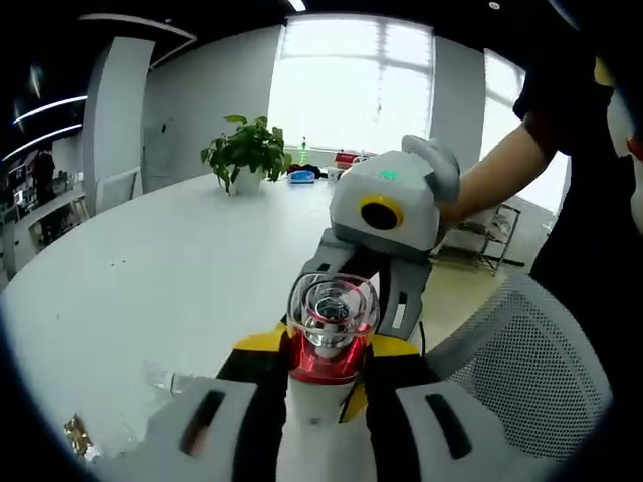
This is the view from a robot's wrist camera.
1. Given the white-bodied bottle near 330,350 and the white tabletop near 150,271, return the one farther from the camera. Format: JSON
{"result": "white tabletop"}
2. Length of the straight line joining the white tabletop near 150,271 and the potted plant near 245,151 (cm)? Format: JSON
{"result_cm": 57}
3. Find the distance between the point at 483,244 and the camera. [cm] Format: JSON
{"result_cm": 218}
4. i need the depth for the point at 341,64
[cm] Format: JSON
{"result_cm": 174}
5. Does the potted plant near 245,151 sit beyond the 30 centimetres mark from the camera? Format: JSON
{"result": true}
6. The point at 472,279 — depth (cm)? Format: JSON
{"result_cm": 181}
